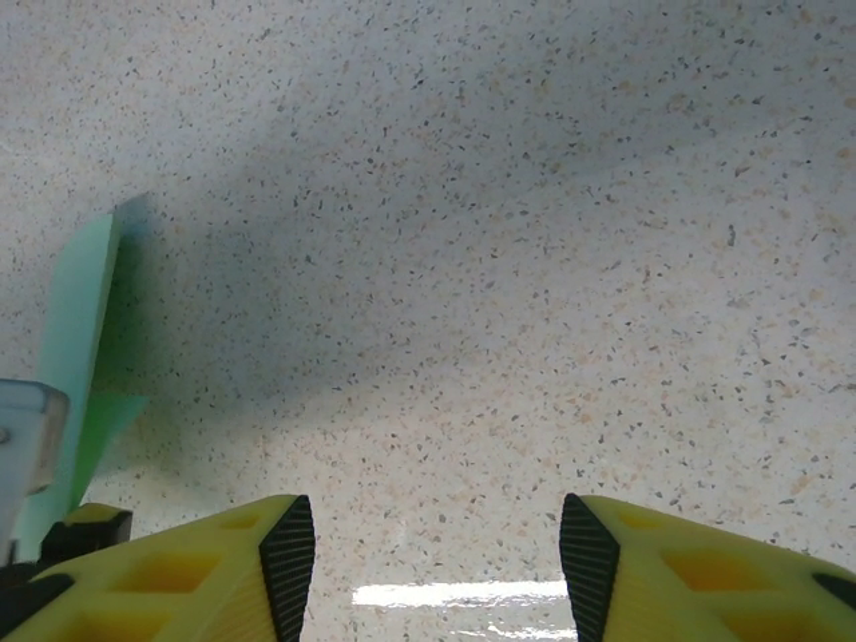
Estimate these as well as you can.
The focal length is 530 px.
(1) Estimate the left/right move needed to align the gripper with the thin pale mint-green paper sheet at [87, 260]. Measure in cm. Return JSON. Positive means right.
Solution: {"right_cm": -20.6}
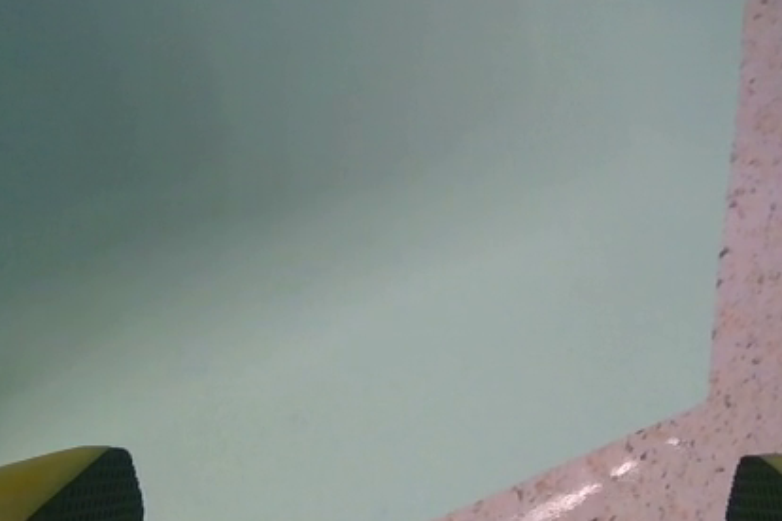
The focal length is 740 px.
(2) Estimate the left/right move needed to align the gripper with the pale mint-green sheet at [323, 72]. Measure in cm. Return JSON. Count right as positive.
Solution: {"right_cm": -2.0}
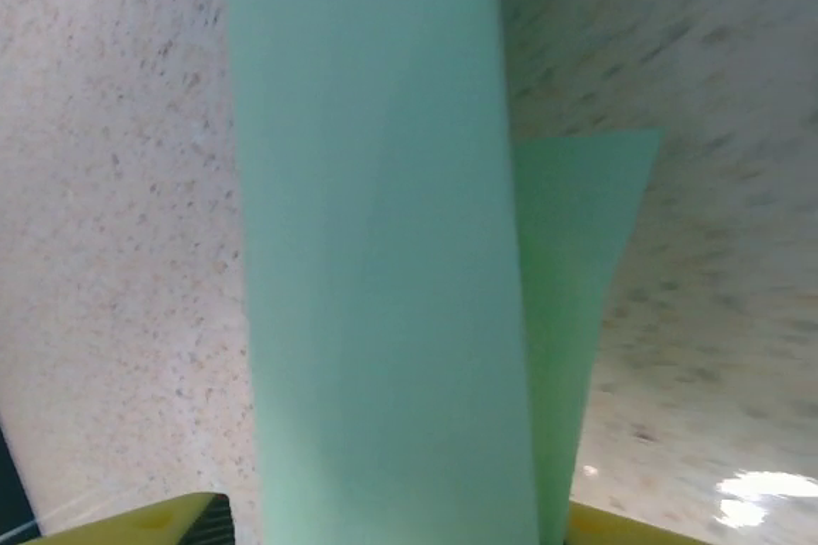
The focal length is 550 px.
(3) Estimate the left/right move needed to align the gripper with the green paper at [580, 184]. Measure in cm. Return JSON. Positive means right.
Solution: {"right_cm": 4.0}
